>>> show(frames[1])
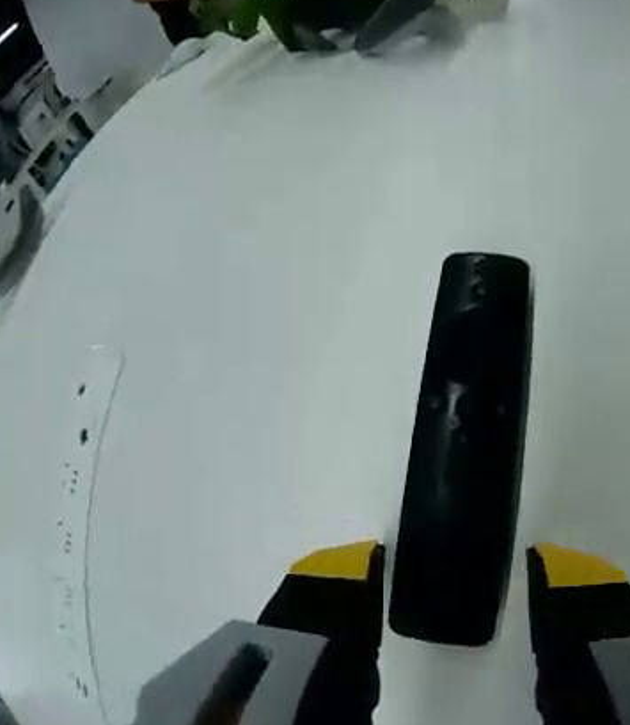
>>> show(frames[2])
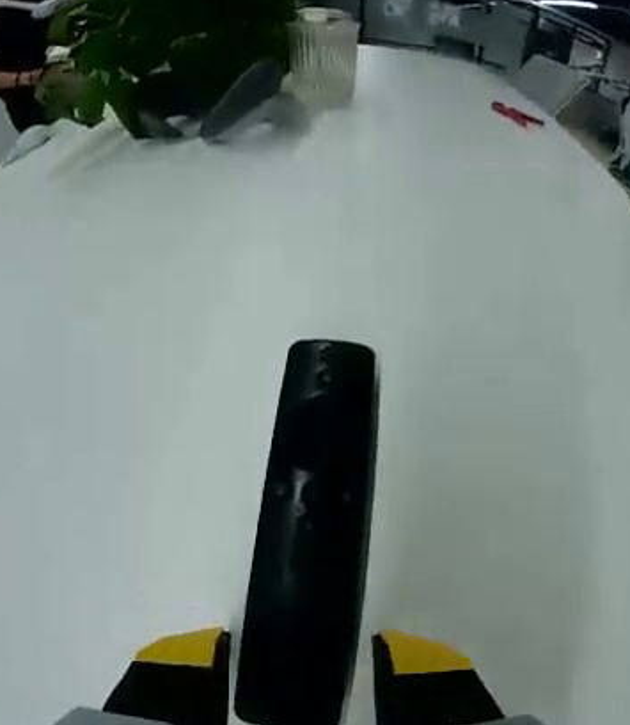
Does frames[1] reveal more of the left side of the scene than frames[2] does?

yes

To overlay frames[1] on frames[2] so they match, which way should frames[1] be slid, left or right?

left

